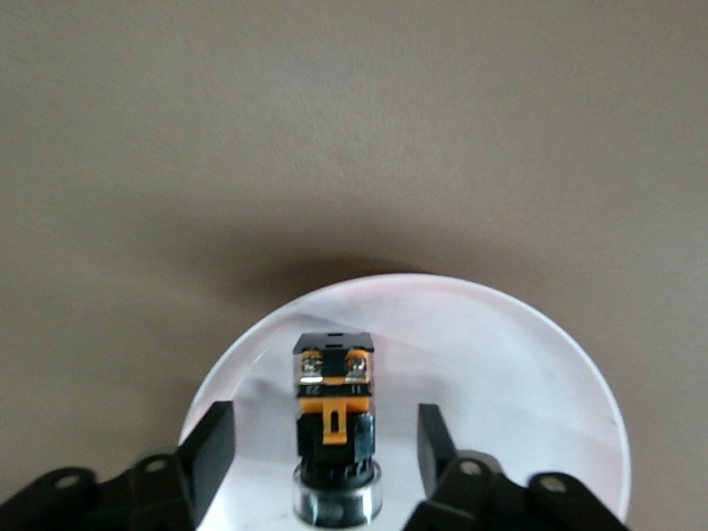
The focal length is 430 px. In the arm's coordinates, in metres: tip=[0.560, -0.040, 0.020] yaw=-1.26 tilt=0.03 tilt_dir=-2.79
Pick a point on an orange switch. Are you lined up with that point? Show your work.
Orange switch: at (333, 426)
Spot straight below the gripper: (328, 423)
Error right in the image ≈ 0.002 m
Error up in the image ≈ 0.004 m
Image right, in the arm's axes = (cos(yaw), sin(yaw)) = (cos(-1.26), sin(-1.26)) = (0.306, -0.952)
Image up, in the arm's axes = (-sin(yaw), cos(yaw)) = (0.952, 0.306)
Move = error right * image right + error up * image up = 0.002 * (0.306, -0.952) + 0.004 * (0.952, 0.306) = (0.004, -0.001) m
New position = tip + move = (0.560, -0.040) + (0.004, -0.001) = (0.564, -0.041) m
Length of the move = sqrt(0.004^2 + (-0.001)^2) = 0.004 m
Lined up (within 0.02 m)? 0.004 < 0.02, so yes
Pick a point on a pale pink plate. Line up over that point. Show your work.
Pale pink plate: at (509, 375)
Spot straight below the gripper: (328, 423)
Error right in the image ≈ 0.076 m
Error up in the image ≈ 0.009 m
Image right, in the arm's axes = (cos(yaw), sin(yaw)) = (cos(-1.26), sin(-1.26)) = (0.306, -0.952)
Image up, in the arm's axes = (-sin(yaw), cos(yaw)) = (0.952, 0.306)
Move = error right * image right + error up * image up = 0.076 * (0.306, -0.952) + 0.009 * (0.952, 0.306) = (0.032, -0.070) m
New position = tip + move = (0.560, -0.040) + (0.032, -0.070) = (0.592, -0.110) m
Length of the move = sqrt(0.032^2 + (-0.070)^2) = 0.077 m
Already lined up (within 0.02 m)? 0.077 >= 0.02, so no
